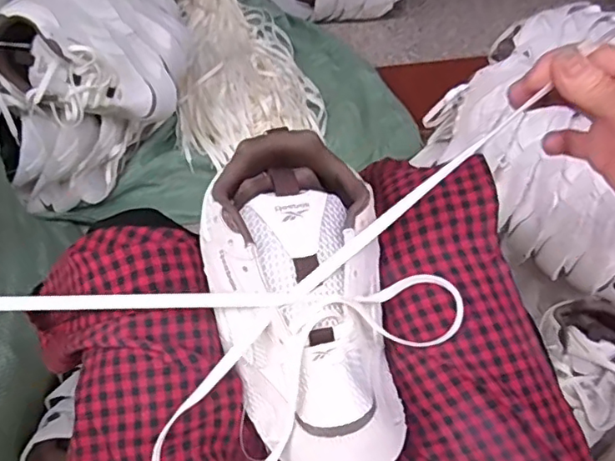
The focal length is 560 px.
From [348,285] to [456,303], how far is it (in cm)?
7.3

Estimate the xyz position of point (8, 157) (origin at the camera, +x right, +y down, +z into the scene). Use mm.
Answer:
(-434, -101, 809)

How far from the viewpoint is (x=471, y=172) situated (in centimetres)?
39.6

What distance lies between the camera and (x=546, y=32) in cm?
82.8

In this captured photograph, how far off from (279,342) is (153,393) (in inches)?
3.34

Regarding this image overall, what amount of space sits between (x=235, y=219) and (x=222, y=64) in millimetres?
770

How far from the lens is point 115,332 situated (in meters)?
0.330

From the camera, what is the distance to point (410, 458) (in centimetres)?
35.5

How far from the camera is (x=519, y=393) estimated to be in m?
0.342

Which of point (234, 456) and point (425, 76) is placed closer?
point (234, 456)

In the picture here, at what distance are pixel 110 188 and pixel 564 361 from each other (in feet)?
2.339

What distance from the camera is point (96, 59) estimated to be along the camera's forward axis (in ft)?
2.517

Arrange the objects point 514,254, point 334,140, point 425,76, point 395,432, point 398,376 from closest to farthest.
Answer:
point 395,432 < point 398,376 < point 514,254 < point 334,140 < point 425,76

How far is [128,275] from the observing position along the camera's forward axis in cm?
34.9

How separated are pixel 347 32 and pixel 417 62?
0.166 meters

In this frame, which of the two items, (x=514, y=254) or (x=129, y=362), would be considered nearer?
(x=129, y=362)

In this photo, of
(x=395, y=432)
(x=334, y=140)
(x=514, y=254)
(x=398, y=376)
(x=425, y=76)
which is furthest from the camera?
(x=425, y=76)

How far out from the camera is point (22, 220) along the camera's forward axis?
2.430 ft

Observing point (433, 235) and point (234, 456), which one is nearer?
point (234, 456)

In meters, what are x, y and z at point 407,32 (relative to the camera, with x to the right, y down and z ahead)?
(0.201, -0.393, 1.241)

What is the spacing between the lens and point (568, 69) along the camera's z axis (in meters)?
0.358

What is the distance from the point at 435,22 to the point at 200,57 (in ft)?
1.637

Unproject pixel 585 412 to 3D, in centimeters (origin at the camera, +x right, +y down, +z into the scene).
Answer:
(32.5, 21.7, 64.5)
